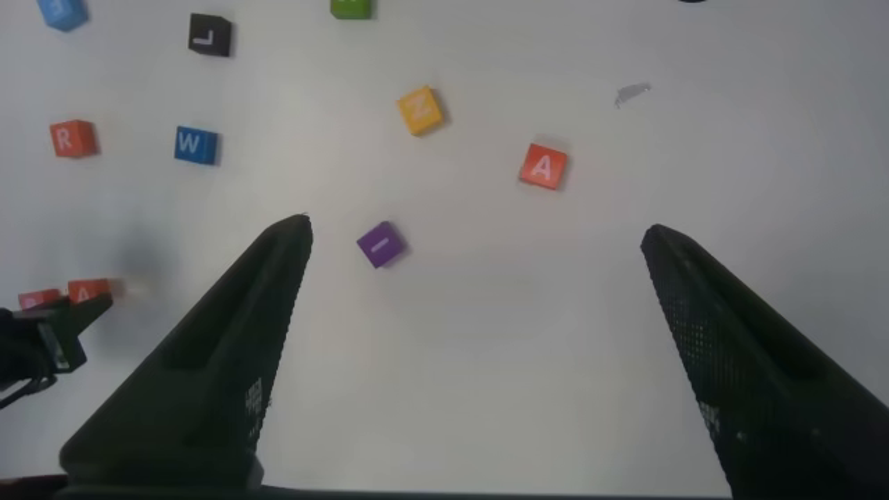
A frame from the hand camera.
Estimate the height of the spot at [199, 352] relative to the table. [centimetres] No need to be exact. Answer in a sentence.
The spot at [199, 352] is 31 cm above the table.
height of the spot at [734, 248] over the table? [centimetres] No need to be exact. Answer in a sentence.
Measured up from the table, the spot at [734, 248] is at 0 cm.
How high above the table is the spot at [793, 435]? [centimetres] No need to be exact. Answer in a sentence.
Measured up from the table, the spot at [793, 435] is at 31 cm.
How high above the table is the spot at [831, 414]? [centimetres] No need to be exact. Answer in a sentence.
Relative to the table, the height of the spot at [831, 414] is 31 cm.
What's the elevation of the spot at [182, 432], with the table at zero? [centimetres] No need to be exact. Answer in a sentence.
The spot at [182, 432] is 32 cm above the table.
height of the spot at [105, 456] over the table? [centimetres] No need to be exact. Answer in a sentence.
Measured up from the table, the spot at [105, 456] is at 33 cm.
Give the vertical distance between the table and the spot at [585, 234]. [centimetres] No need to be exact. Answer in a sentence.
Measured up from the table, the spot at [585, 234] is at 0 cm.
